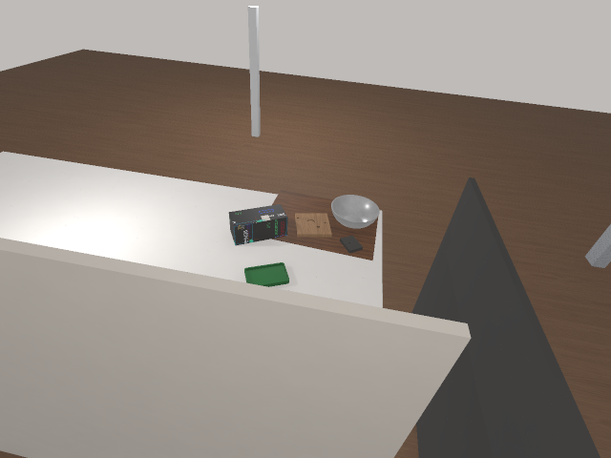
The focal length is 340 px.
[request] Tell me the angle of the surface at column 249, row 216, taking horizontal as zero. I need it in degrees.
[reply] 0°.
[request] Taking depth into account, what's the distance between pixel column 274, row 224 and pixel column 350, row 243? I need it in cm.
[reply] 26.0 centimeters.
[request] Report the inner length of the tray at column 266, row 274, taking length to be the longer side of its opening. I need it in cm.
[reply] 11.4 centimeters.
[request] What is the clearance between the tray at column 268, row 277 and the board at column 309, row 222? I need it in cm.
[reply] 14.5 centimeters.
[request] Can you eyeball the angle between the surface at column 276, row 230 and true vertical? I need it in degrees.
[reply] 0°.
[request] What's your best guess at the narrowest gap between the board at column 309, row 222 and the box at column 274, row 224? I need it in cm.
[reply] 3.3 centimeters.
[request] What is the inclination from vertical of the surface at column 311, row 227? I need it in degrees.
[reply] 88°.
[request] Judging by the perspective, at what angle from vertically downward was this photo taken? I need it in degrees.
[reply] 52°.
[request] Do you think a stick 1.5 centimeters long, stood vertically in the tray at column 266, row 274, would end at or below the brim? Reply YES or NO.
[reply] NO.
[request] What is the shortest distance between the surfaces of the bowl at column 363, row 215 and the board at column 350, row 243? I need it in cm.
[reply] 2.8 centimeters.
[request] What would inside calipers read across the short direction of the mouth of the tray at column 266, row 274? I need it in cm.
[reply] 7.1 centimeters.
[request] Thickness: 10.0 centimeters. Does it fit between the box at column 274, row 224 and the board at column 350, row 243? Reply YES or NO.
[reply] YES.
